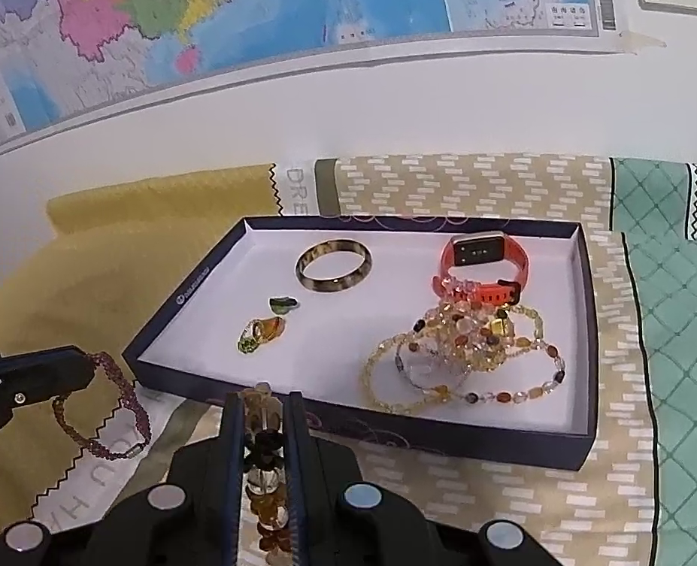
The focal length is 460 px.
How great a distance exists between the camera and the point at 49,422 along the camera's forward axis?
0.29 meters

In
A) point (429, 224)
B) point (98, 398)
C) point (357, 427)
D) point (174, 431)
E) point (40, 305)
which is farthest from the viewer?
point (40, 305)

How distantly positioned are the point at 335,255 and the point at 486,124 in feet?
0.61

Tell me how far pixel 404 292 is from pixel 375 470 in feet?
0.47

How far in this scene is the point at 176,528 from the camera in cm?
6.8

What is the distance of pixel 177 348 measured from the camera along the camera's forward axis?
326 millimetres

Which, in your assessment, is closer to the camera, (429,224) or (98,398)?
(98,398)

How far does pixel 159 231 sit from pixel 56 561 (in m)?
0.51

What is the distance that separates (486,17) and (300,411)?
0.37 metres

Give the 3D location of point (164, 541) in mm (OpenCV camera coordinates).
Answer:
(-29, 44, 65)

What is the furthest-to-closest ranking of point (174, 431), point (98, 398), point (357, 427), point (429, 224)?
point (429, 224) > point (98, 398) > point (174, 431) > point (357, 427)

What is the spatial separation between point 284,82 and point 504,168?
22.8 cm

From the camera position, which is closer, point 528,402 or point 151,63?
point 528,402

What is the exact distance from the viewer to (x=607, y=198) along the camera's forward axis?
373 mm

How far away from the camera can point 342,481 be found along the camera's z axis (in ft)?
0.28

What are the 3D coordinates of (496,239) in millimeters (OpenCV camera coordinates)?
(111, -32, 333)

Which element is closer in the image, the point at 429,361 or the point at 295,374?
the point at 429,361

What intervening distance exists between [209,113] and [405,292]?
1.013ft

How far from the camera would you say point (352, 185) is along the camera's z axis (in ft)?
1.48

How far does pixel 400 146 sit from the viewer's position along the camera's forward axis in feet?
1.44

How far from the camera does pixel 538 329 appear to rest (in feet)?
0.92

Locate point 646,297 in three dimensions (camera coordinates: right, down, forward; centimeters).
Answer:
(21.2, 0.9, 27.7)

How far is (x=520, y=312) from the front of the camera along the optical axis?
297mm
